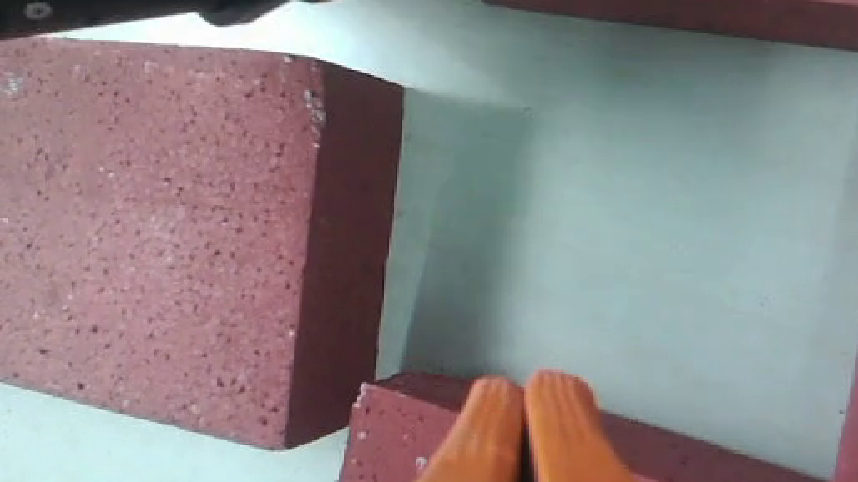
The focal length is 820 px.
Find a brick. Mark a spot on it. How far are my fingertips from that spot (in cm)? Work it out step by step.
Where the fingertips would meet: at (527, 436), depth ≈ 12.0 cm
Brick: at (197, 195), depth ≈ 25.6 cm
Forward = object depth − fingertip depth = 25.6 − 12.0 = 13.6 cm
Right of the fingertips ≈ -10.3 cm
Down from the fingertips ≈ -3.9 cm
Distance = √(forward² + right² + down²) = √(13.6² + (-10.3)² + (-3.9)²) = 17.5 cm
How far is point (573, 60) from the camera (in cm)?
26.6
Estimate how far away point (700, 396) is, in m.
0.25
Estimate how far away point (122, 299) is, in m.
0.27
